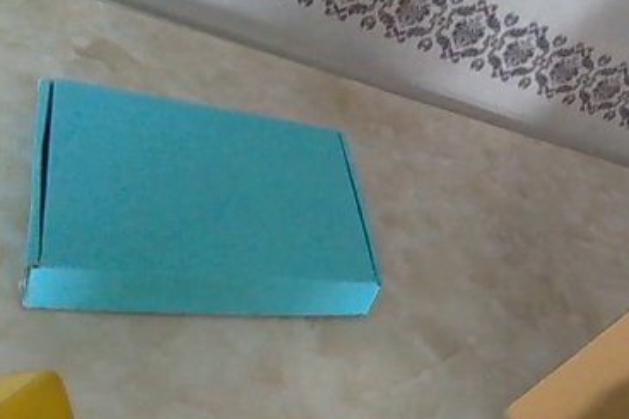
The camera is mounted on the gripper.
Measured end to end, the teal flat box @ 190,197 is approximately 0.197 m.
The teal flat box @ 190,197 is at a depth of 0.390 m.
